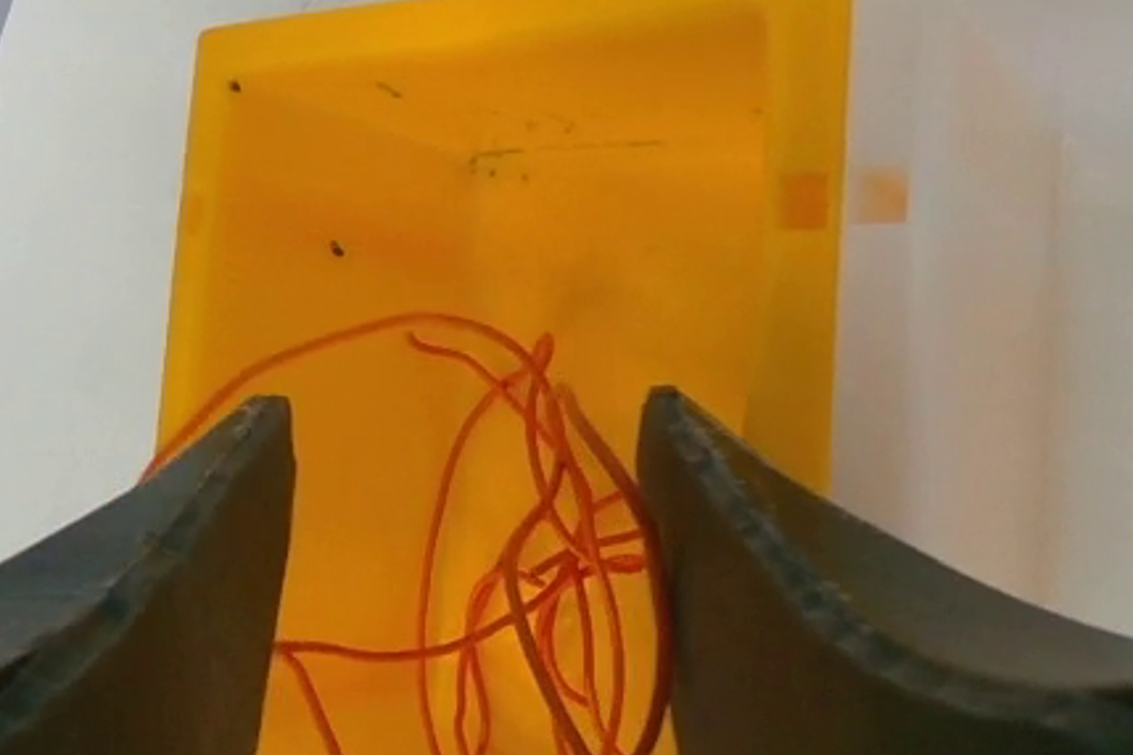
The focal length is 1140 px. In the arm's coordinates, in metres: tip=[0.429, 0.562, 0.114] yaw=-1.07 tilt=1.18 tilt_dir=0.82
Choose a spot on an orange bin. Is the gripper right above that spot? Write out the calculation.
Orange bin: at (421, 199)
Where the gripper would land: (750, 440)
Gap right in the picture ~ -0.059 m
Gap up in the picture ~ 0.051 m
Picture right, in the arm's axes = (cos(yaw), sin(yaw)) = (cos(-1.07), sin(-1.07)) = (0.480, -0.877)
Picture up, in the arm's axes = (-sin(yaw), cos(yaw)) = (0.877, 0.480)
Move = gap right * picture right + gap up * picture up = -0.059 * (0.480, -0.877) + 0.051 * (0.877, 0.480) = (0.016, 0.076) m
Goal = tip + move = (0.429, 0.562) + (0.016, 0.076) = (0.445, 0.638) m
Distance to move = sqrt(0.016**2 + 0.076**2) = 0.078 m
Lined up (within 0.02 m)? 0.078 >= 0.02, so no
